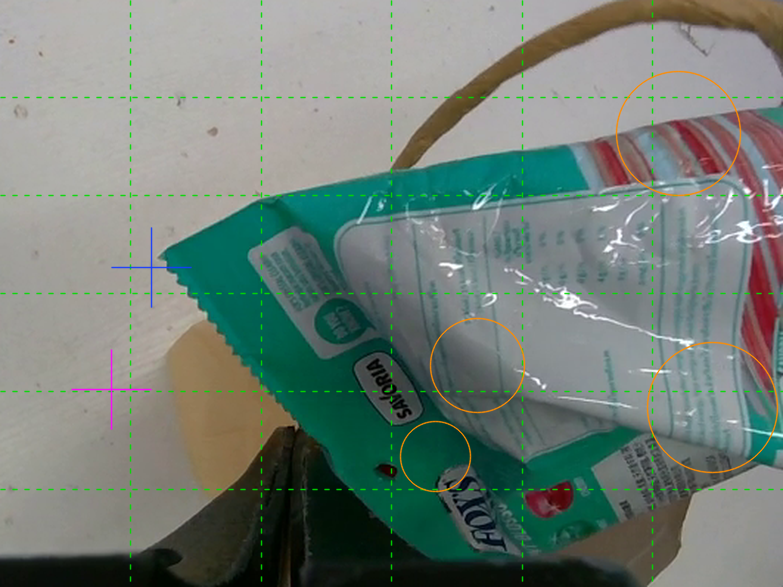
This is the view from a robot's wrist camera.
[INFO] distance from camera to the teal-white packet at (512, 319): 96 millimeters
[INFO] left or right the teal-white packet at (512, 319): right
